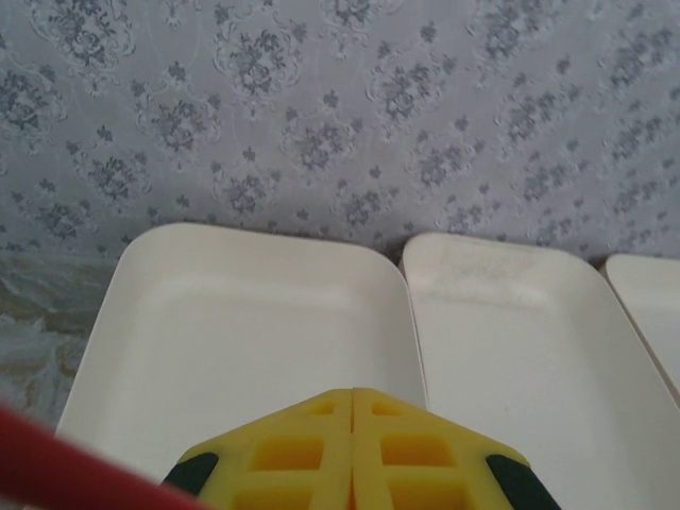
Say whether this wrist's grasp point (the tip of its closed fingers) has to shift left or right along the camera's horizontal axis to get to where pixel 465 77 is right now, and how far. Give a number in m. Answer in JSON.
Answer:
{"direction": "right", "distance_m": 0.094}

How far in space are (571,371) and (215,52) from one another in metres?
0.485

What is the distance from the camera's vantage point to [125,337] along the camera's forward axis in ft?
1.154

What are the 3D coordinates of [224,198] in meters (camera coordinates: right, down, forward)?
(-0.116, -0.055, 0.401)

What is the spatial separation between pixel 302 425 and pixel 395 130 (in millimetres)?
323

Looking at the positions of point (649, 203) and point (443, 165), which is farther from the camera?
point (649, 203)

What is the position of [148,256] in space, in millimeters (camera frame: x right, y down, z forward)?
(-177, 1, 374)

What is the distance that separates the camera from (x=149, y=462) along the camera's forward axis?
32.0 centimetres

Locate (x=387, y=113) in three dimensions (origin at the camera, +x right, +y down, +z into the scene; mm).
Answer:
(35, -119, 347)

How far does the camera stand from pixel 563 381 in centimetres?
46.3

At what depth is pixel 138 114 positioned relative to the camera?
1.076 ft

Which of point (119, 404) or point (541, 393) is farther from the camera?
point (541, 393)

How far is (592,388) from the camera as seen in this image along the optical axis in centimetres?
46.1

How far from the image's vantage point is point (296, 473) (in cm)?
5.9

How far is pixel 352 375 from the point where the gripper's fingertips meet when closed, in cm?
32.3

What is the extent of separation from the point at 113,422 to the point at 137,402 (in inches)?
0.91

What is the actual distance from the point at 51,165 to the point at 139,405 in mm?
219

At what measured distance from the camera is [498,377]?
44.6 cm

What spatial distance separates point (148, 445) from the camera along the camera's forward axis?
0.326m

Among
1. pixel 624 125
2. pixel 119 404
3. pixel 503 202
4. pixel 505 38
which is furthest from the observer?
pixel 503 202

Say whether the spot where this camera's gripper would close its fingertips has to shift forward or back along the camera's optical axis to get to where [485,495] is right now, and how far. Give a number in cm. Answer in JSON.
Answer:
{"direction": "back", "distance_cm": 3.8}

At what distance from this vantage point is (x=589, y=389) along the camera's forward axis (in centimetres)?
46.2

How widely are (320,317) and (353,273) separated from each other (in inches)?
2.30

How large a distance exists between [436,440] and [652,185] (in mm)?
493

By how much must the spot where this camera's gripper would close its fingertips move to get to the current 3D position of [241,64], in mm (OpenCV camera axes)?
(-78, -176, 213)

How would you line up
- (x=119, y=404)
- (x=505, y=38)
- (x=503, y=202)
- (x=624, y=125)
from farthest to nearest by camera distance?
1. (x=503, y=202)
2. (x=624, y=125)
3. (x=119, y=404)
4. (x=505, y=38)

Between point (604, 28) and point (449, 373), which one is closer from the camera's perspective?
point (604, 28)
